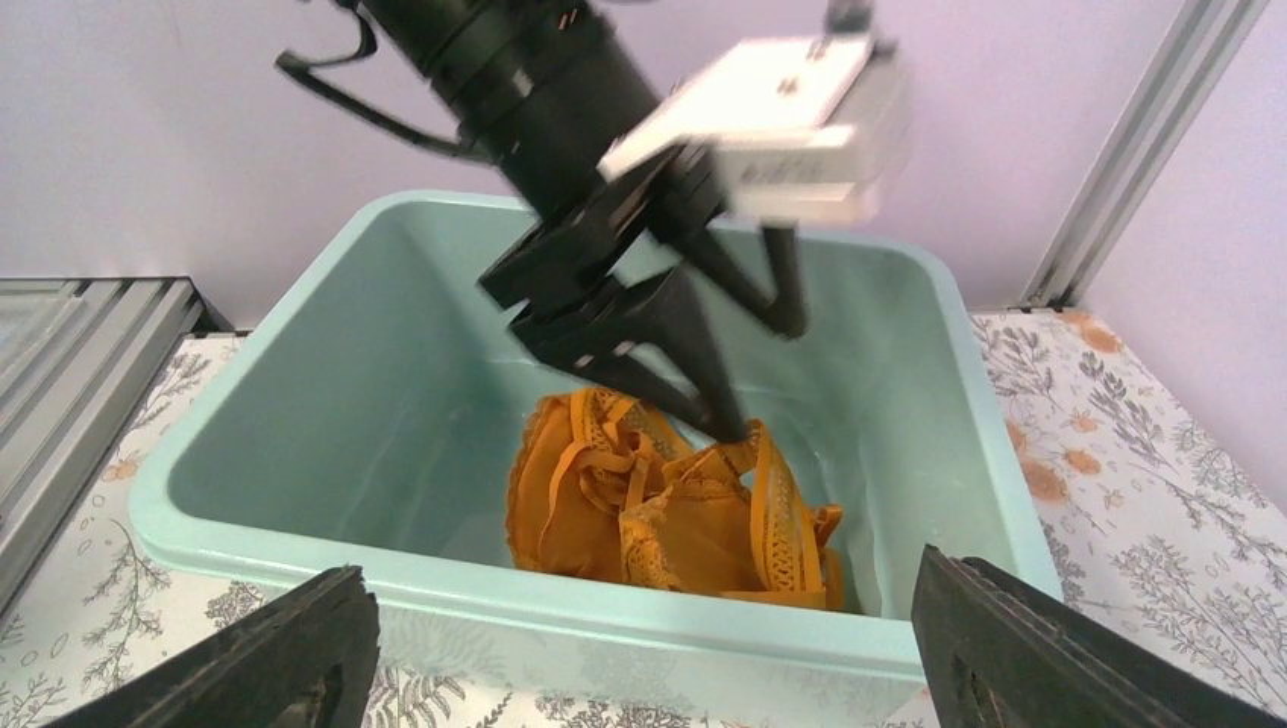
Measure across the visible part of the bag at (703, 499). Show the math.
Actual size ≈ 15.7 cm
Edge pixels: (512, 471), (839, 520)
Apparent size = √((839 − 512)² + (520 − 471)²) = 331 px
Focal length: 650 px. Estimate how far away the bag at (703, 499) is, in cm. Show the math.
Distance from the camera = focal length × actual size ÷ apparent size = 650 × 15.7 ÷ 331 = 30.8 cm
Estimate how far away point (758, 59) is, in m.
0.18
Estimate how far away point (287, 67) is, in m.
0.32
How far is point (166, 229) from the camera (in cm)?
47.6
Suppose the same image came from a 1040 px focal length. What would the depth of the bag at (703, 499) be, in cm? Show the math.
Distance from the camera = focal length × actual size ÷ apparent size = 1040 × 15.7 ÷ 331 = 49.3 cm
